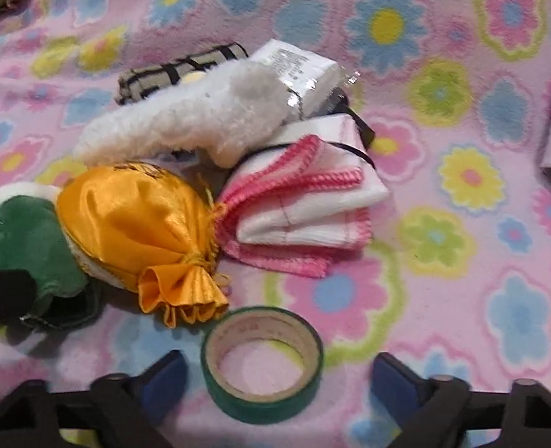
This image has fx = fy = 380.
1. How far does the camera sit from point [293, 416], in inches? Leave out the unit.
5
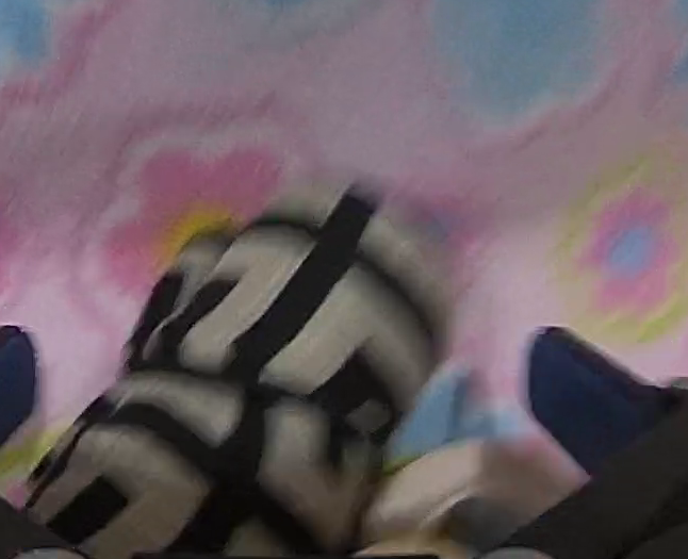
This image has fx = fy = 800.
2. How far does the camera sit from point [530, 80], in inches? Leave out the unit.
7
